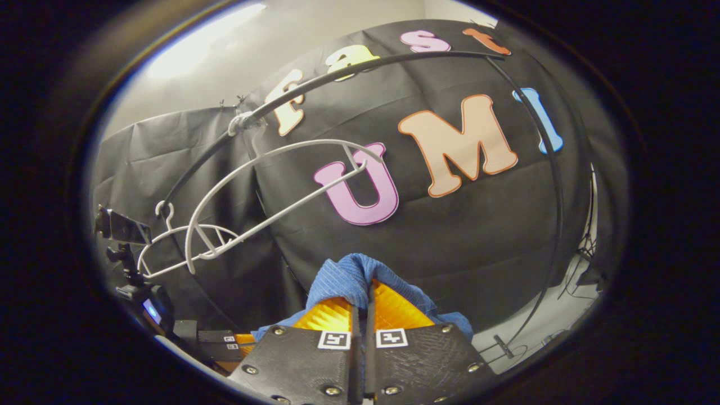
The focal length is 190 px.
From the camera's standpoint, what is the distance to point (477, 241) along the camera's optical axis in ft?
1.686

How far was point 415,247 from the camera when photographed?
0.600 metres

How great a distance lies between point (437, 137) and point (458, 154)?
3.35 inches

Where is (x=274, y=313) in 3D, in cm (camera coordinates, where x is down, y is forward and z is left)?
(61.0, 68.4, 44.5)

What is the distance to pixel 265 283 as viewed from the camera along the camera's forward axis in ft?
2.225

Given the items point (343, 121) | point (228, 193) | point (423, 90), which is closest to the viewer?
point (423, 90)

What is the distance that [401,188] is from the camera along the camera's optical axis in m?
0.567

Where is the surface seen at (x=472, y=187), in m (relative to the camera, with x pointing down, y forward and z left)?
(-0.070, 0.485, -0.341)

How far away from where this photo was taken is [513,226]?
0.454 metres

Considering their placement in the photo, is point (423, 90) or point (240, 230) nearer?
point (423, 90)

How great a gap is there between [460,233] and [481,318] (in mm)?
553

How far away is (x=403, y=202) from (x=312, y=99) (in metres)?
0.580

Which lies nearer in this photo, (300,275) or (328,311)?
(328,311)

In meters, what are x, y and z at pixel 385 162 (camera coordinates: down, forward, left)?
(-0.163, 0.561, -0.074)

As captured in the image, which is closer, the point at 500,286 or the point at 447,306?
the point at 500,286

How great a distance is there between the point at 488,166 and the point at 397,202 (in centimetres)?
33.2

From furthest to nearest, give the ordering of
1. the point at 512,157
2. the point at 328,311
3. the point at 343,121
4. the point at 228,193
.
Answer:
1. the point at 228,193
2. the point at 343,121
3. the point at 512,157
4. the point at 328,311

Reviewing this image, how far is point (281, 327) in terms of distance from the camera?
0.063 meters

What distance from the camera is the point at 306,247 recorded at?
2.481 ft

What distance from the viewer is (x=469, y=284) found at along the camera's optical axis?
0.549 m

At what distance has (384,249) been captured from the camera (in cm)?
64.3

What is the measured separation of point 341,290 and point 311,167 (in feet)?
2.095

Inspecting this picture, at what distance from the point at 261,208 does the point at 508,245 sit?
3.484ft
